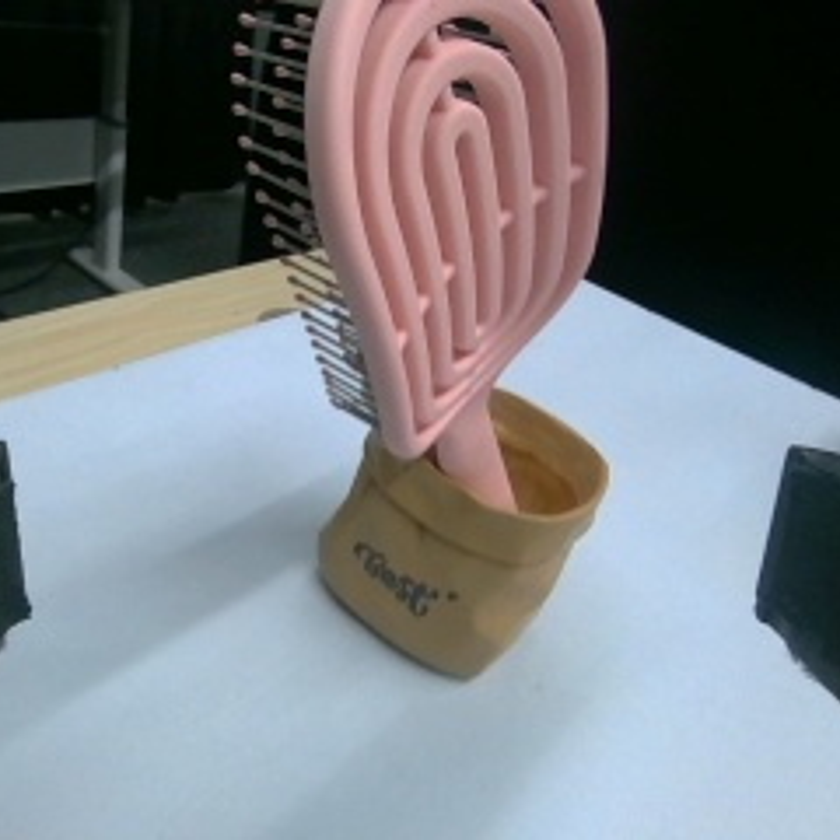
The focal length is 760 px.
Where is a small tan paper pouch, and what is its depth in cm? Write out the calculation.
Position in the image: (442, 565)
Opposite edges: (360, 465), (553, 578)
Size in the image = sqrt((553 - 360)^2 + (578 - 465)^2) = 224 px
Actual size ≈ 7.2 cm
Distance = focal length * actual size / size in the image = 760 * 7.2 / 224 = 24.4 cm
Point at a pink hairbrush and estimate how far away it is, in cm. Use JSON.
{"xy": [432, 215], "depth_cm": 14.5}
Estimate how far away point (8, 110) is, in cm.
160.9
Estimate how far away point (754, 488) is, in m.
0.405
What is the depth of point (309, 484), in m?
0.336
